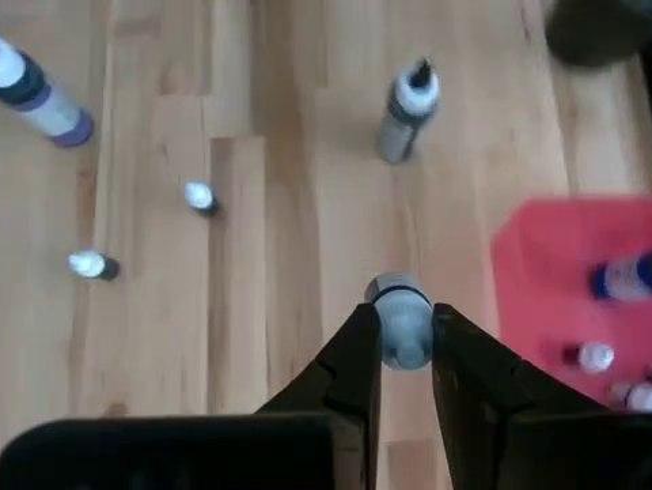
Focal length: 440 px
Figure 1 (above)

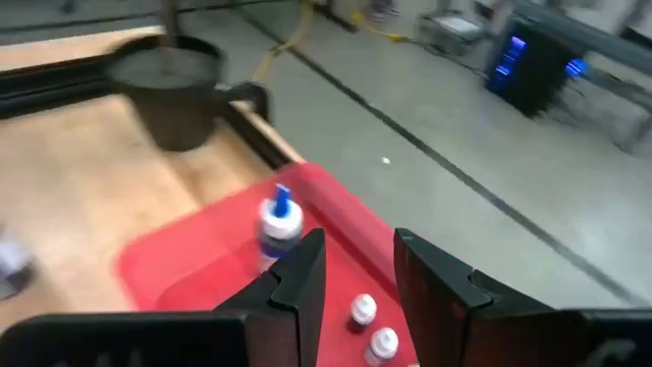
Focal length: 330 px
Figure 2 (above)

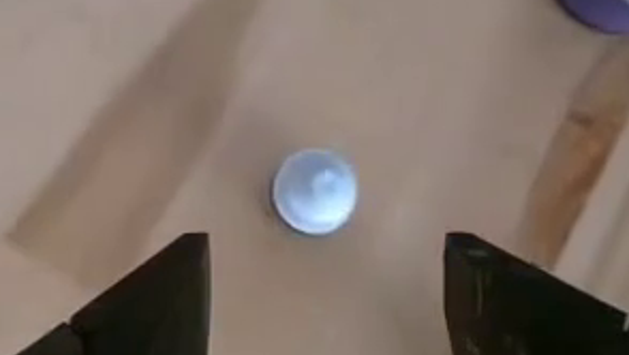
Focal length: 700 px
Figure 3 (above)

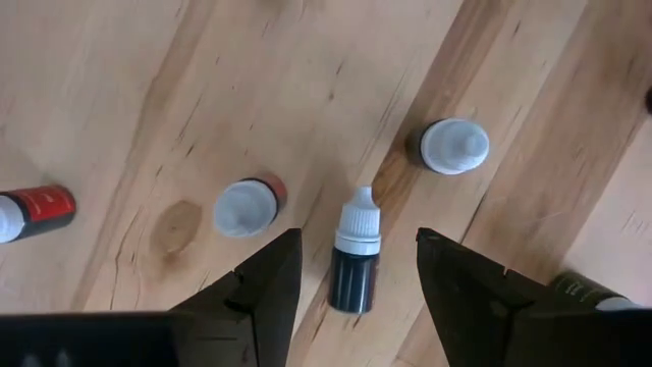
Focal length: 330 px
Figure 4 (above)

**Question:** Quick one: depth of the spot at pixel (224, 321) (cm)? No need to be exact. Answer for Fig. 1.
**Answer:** 35

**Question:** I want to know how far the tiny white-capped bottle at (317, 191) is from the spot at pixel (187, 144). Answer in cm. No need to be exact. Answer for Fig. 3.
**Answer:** 5

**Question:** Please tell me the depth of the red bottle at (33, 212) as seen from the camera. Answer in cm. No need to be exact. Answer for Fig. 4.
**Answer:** 12

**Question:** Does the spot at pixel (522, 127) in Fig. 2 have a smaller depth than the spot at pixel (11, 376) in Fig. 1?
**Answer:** no

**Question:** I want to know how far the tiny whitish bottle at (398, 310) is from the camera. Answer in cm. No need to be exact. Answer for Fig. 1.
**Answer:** 10

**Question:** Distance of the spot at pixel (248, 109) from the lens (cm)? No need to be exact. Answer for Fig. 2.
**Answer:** 45

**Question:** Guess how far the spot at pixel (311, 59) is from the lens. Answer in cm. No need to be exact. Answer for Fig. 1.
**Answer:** 40

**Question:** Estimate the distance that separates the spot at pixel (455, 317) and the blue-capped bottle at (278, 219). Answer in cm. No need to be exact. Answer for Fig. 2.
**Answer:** 18

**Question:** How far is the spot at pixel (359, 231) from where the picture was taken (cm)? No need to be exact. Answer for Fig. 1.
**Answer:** 36

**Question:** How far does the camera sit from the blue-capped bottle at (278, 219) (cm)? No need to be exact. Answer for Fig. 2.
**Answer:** 23

